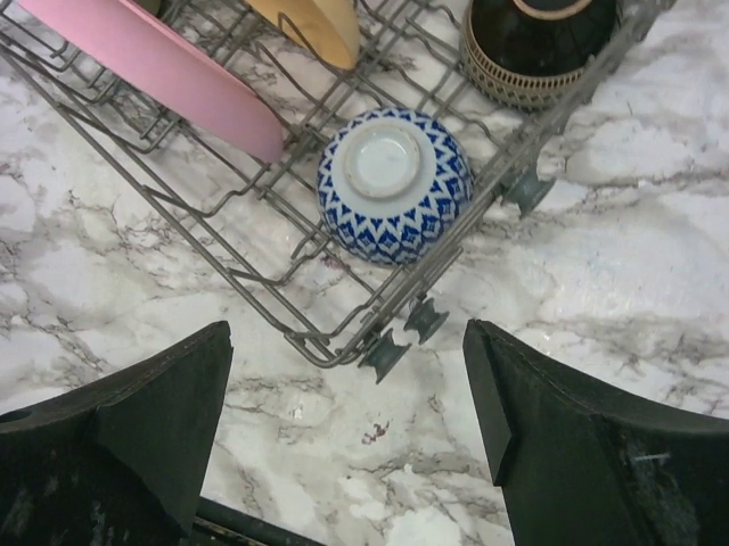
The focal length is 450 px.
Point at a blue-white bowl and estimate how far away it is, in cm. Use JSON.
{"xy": [393, 176], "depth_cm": 28.2}
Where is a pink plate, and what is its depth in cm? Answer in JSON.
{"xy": [115, 31], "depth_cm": 21.1}
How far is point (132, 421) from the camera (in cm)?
8.8
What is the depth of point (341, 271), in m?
0.353
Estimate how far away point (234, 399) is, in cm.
36.1
